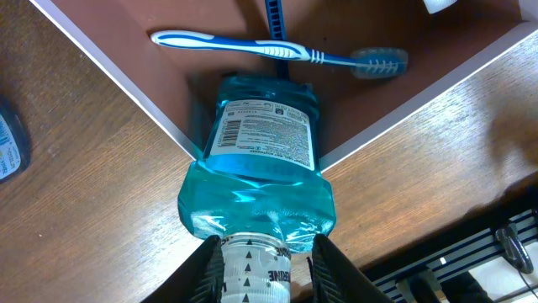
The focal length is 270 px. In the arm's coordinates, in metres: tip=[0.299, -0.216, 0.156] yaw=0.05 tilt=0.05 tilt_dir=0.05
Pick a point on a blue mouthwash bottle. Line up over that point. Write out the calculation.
Blue mouthwash bottle: pixel (256, 160)
Going straight down, the gripper lands at: (264, 186)
Gap right in the picture ≈ -0.004 m
Gap up in the picture ≈ 0.008 m
Picture right, in the arm's axes = (cos(yaw), sin(yaw)) = (cos(0.05), sin(0.05)) = (0.999, 0.050)
Picture up, in the arm's axes = (-sin(yaw), cos(yaw)) = (-0.050, 0.999)
Move = gap right × picture right + gap up × picture up = -0.004 × (0.999, 0.050) + 0.008 × (-0.050, 0.999) = (-0.004, 0.008) m
New position = tip + move = (0.299, -0.216) + (-0.004, 0.008) = (0.295, -0.208) m
Length of the move = √((-0.004)² + 0.008²) = 0.009 m
Lined up before the move (within 0.02 m)? 0.009 < 0.02, so yes
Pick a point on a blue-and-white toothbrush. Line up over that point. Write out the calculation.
Blue-and-white toothbrush: pixel (276, 50)
Going straight down, the gripper lands at: (264, 186)
Gap right in the picture ≈ 0.012 m
Gap up in the picture ≈ 0.051 m
Picture right, in the arm's axes = (cos(yaw), sin(yaw)) = (cos(0.05), sin(0.05)) = (0.999, 0.050)
Picture up, in the arm's axes = (-sin(yaw), cos(yaw)) = (-0.050, 0.999)
Move = gap right × picture right + gap up × picture up = 0.012 × (0.999, 0.050) + 0.051 × (-0.050, 0.999) = (0.009, 0.052) m
New position = tip + move = (0.299, -0.216) + (0.009, 0.052) = (0.308, -0.164) m
Length of the move = √(0.009² + 0.052²) = 0.053 m
Lined up before the move (within 0.02 m)? 0.053 ≥ 0.02, so no
